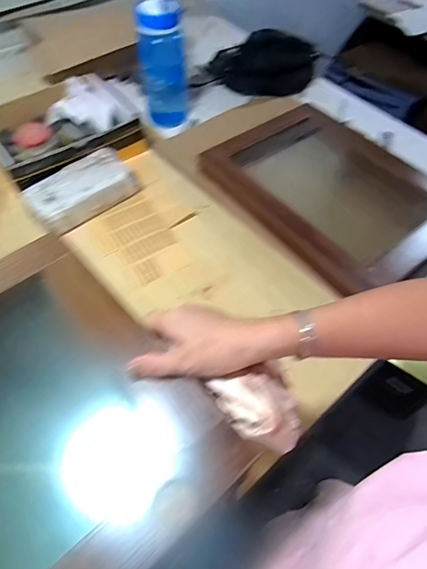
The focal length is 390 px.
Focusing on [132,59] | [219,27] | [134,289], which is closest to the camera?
[134,289]

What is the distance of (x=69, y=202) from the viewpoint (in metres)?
0.753

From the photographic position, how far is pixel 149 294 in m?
0.693

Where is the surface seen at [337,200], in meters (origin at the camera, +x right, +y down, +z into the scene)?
(0.288, -0.196, 0.914)

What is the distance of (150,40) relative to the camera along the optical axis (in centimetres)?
86.8

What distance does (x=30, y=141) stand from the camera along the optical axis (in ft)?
2.559

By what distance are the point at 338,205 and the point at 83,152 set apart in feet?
1.895

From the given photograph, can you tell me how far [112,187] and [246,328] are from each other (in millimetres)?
521

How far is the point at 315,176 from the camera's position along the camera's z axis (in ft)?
3.062

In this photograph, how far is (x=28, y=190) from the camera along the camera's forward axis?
754mm

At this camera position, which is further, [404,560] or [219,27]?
[219,27]

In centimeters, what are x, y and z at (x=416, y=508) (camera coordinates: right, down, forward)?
(13.7, 15.1, 26.5)

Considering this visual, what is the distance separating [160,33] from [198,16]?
2.530 feet

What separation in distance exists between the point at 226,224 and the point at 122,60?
0.652m

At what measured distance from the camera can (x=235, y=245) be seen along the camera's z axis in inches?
31.06

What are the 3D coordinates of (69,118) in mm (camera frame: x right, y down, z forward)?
(-329, -380, 897)

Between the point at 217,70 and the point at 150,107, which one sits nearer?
the point at 150,107

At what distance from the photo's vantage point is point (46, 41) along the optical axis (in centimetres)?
103.9

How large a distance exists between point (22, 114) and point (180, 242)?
48.2 cm

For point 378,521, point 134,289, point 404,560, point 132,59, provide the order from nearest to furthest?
1. point 404,560
2. point 378,521
3. point 134,289
4. point 132,59

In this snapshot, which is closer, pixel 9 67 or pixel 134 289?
pixel 134 289

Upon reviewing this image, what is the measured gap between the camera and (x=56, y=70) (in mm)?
1048
